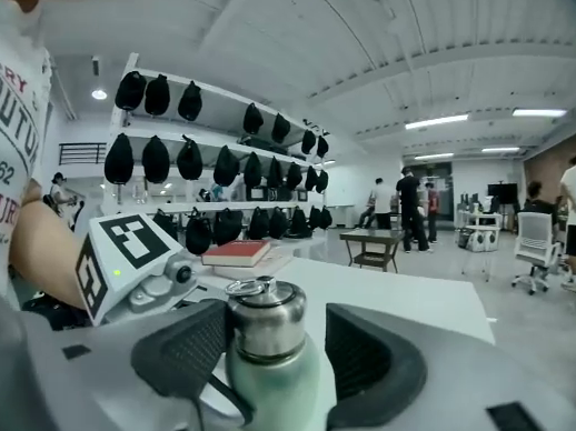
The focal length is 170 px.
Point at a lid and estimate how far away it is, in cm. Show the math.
Position in the image: (262, 291)
Edge pixels: (231, 296), (295, 287)
Size in pixels = √((295 − 231)² + (296 − 287)²) = 65 px
Real size ≈ 4.2 cm
Distance from the camera = focal length × real size / size in pixels = 170 × 4.2 / 65 = 11.0 cm
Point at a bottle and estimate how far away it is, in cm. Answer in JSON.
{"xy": [272, 358], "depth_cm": 9.2}
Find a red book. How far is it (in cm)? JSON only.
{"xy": [236, 253], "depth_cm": 48.4}
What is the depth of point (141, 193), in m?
0.752
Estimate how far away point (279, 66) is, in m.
1.745
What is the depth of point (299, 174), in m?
1.465
